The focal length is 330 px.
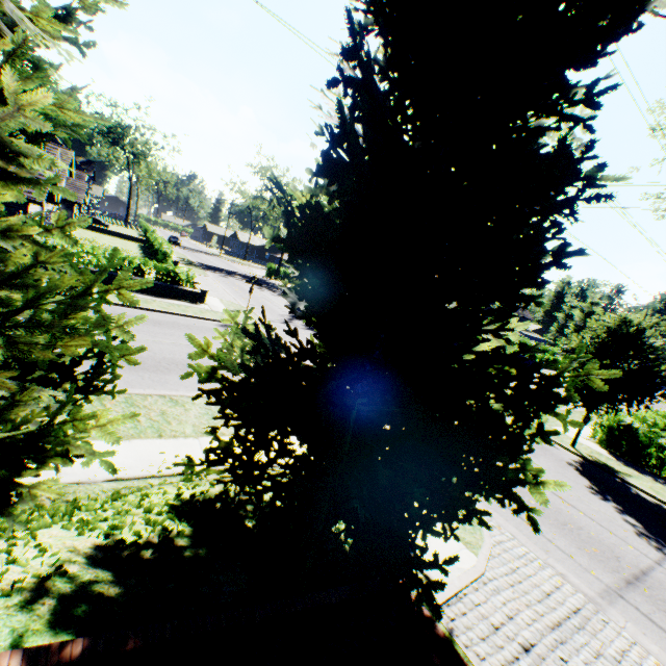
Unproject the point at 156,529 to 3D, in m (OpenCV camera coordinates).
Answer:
(-2.42, 2.69, 4.57)

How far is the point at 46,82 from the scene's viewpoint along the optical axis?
2.25 metres

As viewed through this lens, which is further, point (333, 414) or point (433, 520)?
point (333, 414)

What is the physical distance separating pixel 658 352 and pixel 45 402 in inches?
722

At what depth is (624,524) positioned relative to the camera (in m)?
9.35

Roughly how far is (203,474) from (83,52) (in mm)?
6040

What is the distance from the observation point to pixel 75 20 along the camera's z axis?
3.17 metres

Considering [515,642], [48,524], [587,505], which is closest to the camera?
[48,524]

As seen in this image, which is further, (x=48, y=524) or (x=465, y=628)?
(x=465, y=628)

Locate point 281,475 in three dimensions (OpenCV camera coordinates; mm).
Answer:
(-808, 2229, 5227)

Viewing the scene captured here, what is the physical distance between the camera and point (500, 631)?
495 centimetres

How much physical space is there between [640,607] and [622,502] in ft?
18.9

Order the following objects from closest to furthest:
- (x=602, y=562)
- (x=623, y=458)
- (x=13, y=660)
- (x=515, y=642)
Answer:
(x=13, y=660) < (x=515, y=642) < (x=602, y=562) < (x=623, y=458)

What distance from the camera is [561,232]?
3.67 meters

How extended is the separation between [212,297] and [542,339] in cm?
7469

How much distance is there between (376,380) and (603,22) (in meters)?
5.32

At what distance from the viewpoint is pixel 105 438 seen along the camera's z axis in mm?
2947

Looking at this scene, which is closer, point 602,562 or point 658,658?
point 658,658

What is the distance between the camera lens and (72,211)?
3391cm

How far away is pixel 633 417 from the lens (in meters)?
16.2

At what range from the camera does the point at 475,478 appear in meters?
3.94

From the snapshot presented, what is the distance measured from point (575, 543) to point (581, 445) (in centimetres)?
939

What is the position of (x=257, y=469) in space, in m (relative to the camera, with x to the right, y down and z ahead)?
(-1.17, 2.13, 5.18)
